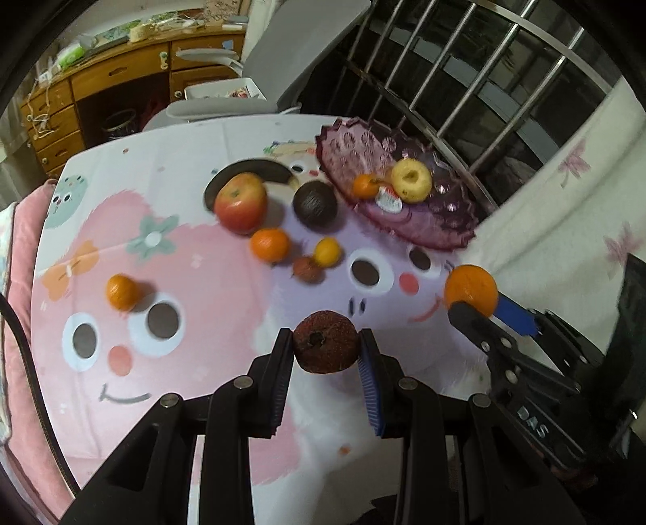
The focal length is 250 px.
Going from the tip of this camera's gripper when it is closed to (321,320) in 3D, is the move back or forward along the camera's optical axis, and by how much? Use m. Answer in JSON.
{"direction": "back", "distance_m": 0.021}

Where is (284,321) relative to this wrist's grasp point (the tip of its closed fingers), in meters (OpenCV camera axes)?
(-0.038, 0.015, 0.126)

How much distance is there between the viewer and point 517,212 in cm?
25.2

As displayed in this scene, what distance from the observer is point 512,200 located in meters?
0.26

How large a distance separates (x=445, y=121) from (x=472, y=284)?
480 millimetres

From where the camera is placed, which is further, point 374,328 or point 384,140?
point 384,140

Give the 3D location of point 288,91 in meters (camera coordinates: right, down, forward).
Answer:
(-0.079, -0.434, 0.470)

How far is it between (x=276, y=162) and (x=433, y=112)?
423 mm

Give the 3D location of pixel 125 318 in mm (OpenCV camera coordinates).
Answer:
(-211, 48, 203)

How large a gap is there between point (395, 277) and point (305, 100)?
82.1 cm

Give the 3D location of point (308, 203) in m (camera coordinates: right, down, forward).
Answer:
(-0.015, -0.081, 0.277)

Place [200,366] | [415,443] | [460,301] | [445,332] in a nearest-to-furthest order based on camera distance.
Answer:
[415,443] → [460,301] → [200,366] → [445,332]

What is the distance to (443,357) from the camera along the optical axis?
11.41 inches

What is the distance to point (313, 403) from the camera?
0.746 feet

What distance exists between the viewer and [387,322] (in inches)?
11.40

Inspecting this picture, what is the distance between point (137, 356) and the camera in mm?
193

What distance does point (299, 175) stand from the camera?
0.36m

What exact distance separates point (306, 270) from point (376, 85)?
0.64 metres

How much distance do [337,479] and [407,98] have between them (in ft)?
2.51

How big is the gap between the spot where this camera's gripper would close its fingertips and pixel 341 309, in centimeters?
15.2

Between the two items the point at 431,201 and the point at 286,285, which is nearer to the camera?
the point at 286,285

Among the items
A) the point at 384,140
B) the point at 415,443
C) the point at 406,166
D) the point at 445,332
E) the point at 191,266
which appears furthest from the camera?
the point at 384,140

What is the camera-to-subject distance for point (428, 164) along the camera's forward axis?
399 mm

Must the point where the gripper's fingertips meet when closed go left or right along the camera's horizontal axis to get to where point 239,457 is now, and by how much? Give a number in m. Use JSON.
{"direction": "left", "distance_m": 0.019}

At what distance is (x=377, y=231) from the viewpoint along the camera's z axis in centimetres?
34.9

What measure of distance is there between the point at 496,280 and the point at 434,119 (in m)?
0.41

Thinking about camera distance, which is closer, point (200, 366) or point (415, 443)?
point (415, 443)
